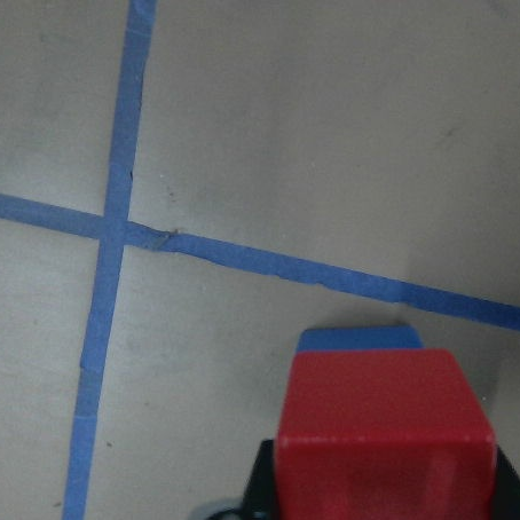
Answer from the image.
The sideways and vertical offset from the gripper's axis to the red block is 0.1 centimetres to the right and 1.6 centimetres up.
